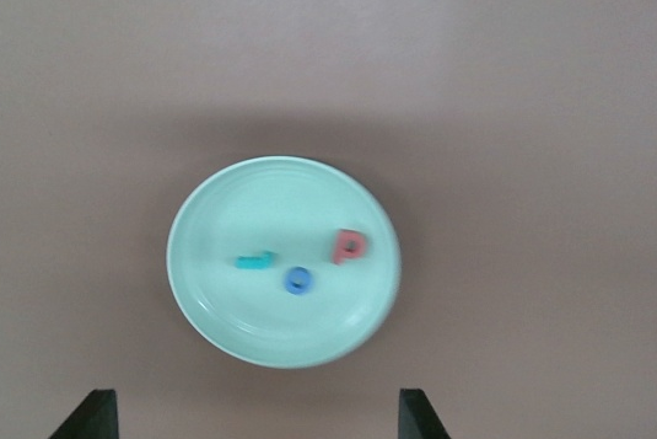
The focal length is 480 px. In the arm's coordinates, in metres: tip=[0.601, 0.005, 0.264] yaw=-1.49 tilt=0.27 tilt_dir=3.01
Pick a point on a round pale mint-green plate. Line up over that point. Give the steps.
Round pale mint-green plate: at (284, 207)
Spot straight below the gripper: (294, 186)
Gap right in the image ≈ -0.009 m
Gap up in the image ≈ -0.018 m
Image right, in the arm's axes = (cos(yaw), sin(yaw)) = (cos(-1.49), sin(-1.49)) = (0.081, -0.997)
Image up, in the arm's axes = (-sin(yaw), cos(yaw)) = (0.997, 0.081)
Move = gap right × image right + gap up × image up = -0.009 × (0.081, -0.997) + (-0.018) × (0.997, 0.081) = (-0.019, 0.008) m
Target = tip + move = (0.601, 0.005) + (-0.019, 0.008) = (0.582, 0.013) m
Length of the move = √((-0.019)² + 0.008²) = 0.021 m
Lined up to begin with (within 0.02 m)? 0.021 ≥ 0.02, so no
